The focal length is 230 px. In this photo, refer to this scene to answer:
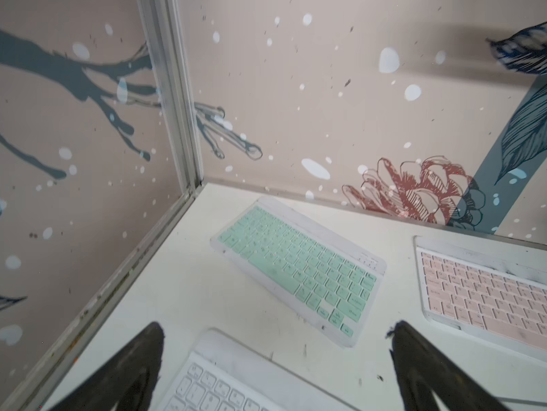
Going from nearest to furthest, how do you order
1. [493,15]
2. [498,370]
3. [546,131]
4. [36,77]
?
[36,77] → [498,370] → [493,15] → [546,131]

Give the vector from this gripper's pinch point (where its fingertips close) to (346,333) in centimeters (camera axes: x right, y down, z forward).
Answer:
(8.7, 9.6, 18.5)

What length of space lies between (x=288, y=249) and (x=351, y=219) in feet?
0.471

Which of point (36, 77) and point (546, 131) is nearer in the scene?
point (36, 77)

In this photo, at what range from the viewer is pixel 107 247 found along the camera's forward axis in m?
0.357

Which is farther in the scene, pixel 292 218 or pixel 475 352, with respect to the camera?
pixel 292 218

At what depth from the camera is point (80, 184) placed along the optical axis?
298 mm

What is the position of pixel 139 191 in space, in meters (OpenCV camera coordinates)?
(-0.230, -0.023, 0.399)

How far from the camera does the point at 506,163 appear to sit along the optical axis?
385mm

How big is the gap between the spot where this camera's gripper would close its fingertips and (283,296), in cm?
22.5

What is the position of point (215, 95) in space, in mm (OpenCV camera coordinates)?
(-107, -190, 422)

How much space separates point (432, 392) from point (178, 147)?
1.599ft

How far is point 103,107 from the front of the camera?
0.308 metres

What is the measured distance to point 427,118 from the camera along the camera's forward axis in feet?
1.223

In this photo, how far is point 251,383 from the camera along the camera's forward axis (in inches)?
9.50

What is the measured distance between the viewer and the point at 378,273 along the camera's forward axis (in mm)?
344

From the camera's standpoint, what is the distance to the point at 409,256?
0.375 metres

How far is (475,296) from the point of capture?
324mm

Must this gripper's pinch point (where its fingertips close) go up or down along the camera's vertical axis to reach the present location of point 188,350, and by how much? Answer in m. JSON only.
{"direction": "down", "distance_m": 0.102}

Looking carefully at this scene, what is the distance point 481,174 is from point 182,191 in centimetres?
58.6

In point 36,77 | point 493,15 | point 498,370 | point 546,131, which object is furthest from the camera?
point 546,131

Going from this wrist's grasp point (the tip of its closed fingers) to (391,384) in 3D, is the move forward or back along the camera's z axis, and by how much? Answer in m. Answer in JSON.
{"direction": "forward", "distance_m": 0.152}

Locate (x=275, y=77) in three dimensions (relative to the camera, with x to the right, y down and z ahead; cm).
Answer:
(0.4, -20.2, 38.5)

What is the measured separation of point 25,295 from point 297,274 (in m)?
0.320

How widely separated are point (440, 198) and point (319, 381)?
0.387m

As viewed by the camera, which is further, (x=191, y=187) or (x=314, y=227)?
(x=191, y=187)

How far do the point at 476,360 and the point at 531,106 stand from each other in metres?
0.346
